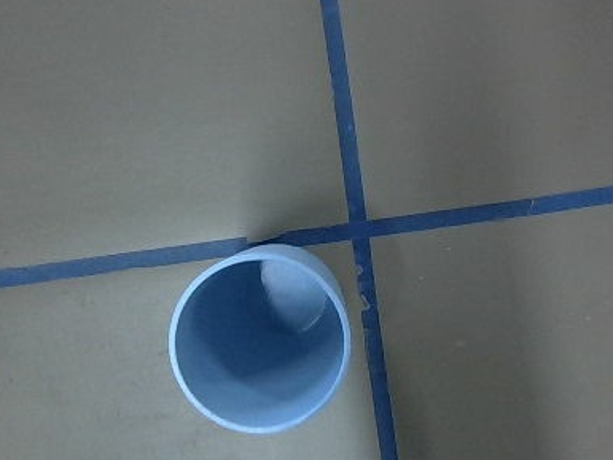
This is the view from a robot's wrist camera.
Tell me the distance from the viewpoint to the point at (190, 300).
13.3 inches.

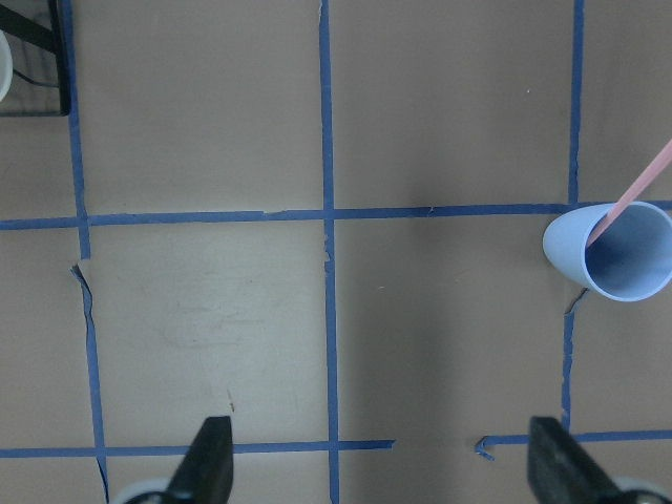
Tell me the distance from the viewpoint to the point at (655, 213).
14.9 inches.

